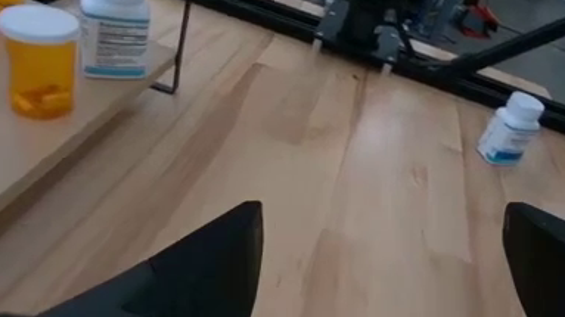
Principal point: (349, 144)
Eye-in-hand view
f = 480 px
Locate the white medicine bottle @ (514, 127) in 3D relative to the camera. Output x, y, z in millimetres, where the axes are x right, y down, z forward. (191, -20, 551)
